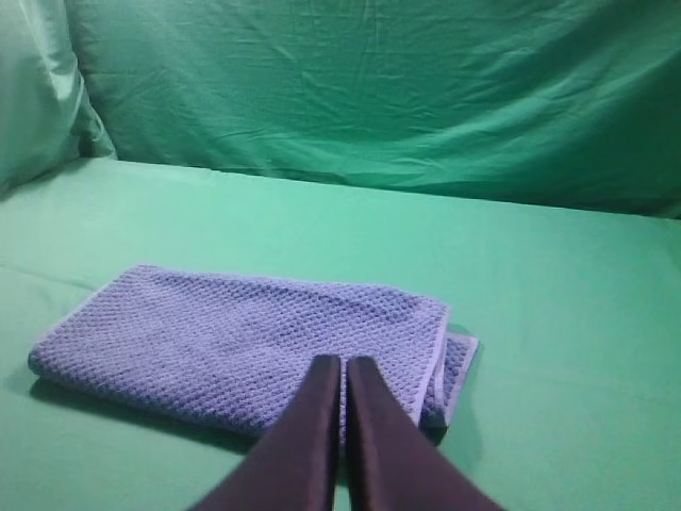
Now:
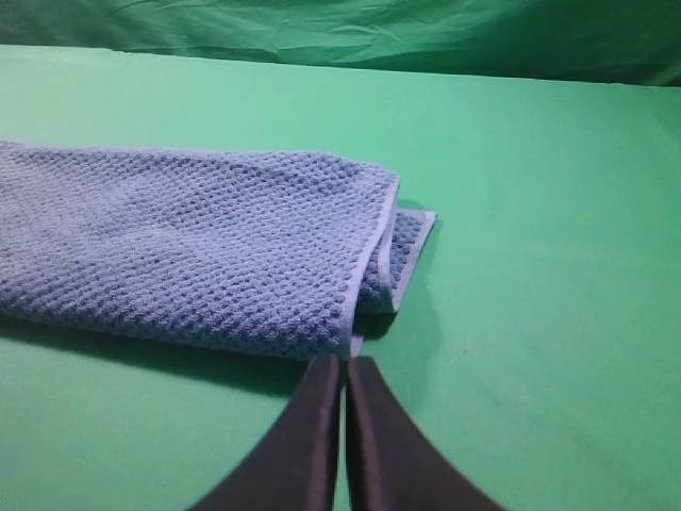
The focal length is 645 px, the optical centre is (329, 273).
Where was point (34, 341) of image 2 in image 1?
[185, 435]
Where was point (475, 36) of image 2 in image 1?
[513, 171]
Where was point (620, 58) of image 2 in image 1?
[637, 193]
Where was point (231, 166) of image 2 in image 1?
[319, 296]
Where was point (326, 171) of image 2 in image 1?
[392, 303]
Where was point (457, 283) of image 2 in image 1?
[493, 401]
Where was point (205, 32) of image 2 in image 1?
[287, 158]
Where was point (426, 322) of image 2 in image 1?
[469, 432]
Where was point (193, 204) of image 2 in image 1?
[292, 328]
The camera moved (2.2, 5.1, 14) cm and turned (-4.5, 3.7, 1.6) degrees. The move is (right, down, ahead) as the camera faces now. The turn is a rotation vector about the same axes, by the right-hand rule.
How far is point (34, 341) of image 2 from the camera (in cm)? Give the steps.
In image 1: (185, 435)
Lens distortion: small
Corrected for the turn = (185, 435) rotated by (4.5, -3.7, -1.6) degrees = (147, 389)
Disparity in x = 147 - 34 = 113 px
Pixels from centre = 147 - 329 = -182 px
Depth = (focal length * move right - pixels from centre * move ahead) / disparity = (645 * 2.2 - (-182) * 14) / 113 = (1419 - (-2548)) / 113 = 3967 / 113 = 35.1 cm
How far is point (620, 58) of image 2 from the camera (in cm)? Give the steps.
In image 1: (637, 193)
Lens distortion: small
Corrected for the turn = (637, 193) rotated by (4.5, -3.7, -1.6) degrees = (588, 136)
Disparity in y = 136 - 58 = 78 px
Pixels from centre = 136 - 273 = -137 px
Depth = (focal length * move down - pixels from centre * move ahead) / disparity = (645 * 5.1 - (-137) * 14) / 78 = (3289.5 - (-1918)) / 78 = 5207.5 / 78 = 66.8 cm
